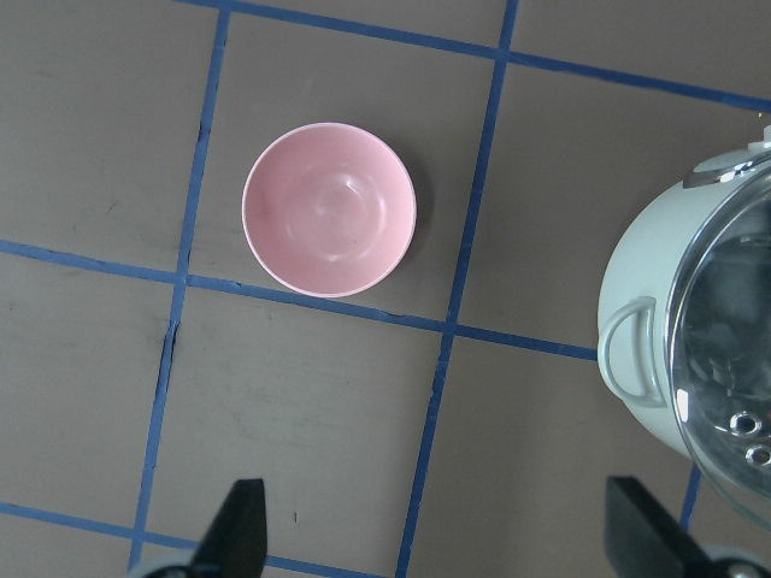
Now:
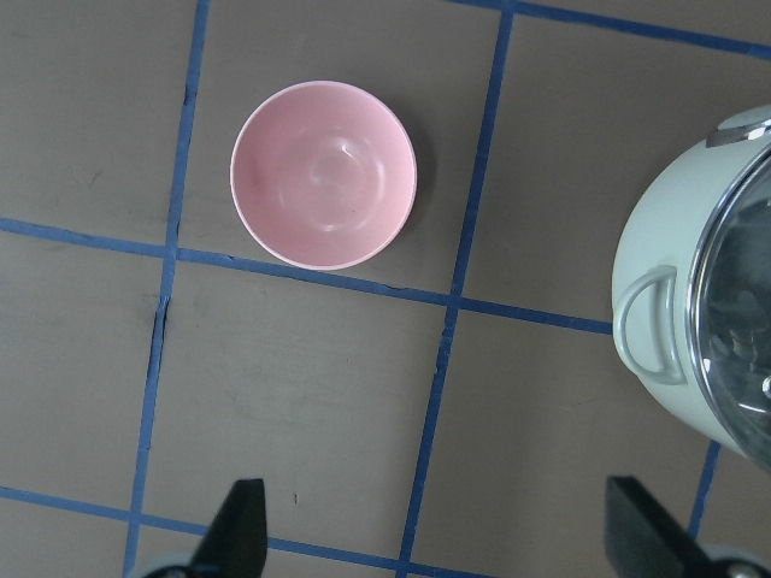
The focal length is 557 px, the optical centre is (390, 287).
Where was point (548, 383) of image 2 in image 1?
[539, 407]
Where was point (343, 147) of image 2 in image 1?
[347, 183]
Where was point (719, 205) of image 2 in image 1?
[694, 241]
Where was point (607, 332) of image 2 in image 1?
[594, 359]
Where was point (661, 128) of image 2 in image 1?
[643, 168]
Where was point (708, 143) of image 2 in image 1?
[685, 185]
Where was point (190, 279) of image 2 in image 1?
[200, 305]
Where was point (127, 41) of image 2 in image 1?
[146, 81]
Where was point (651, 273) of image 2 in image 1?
[632, 304]
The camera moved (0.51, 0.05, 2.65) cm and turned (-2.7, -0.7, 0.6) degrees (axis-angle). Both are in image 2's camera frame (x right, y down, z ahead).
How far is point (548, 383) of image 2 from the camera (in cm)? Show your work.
Match in image 1: (539, 407)
Lens distortion: small
With the camera's turn undone = (539, 407) rotated by (2.7, 0.7, -0.6) degrees = (546, 379)
Disparity in y = 379 − 383 = -4 px, too small to triangulate
Estimated depth ≈ 46.9 cm
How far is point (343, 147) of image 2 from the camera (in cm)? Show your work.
Match in image 1: (347, 183)
Lens distortion: small
With the camera's turn undone = (347, 183) rotated by (2.7, 0.7, -0.6) degrees = (352, 156)
Disparity in x = 352 − 343 = 9 px, too small to triangulate
Estimated depth ≈ 44.1 cm
